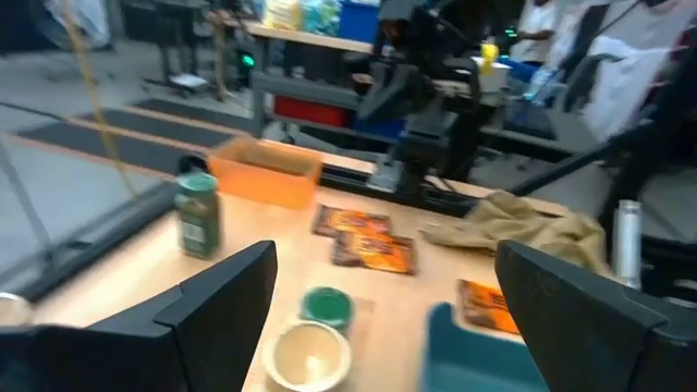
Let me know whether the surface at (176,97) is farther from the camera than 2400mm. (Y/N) Y.
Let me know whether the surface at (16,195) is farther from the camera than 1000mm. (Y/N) Y.
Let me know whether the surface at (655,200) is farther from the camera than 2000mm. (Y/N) Y.
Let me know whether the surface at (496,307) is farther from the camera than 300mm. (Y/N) Y.
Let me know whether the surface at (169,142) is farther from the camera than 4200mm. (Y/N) N.
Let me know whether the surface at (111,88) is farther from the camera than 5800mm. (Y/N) N.
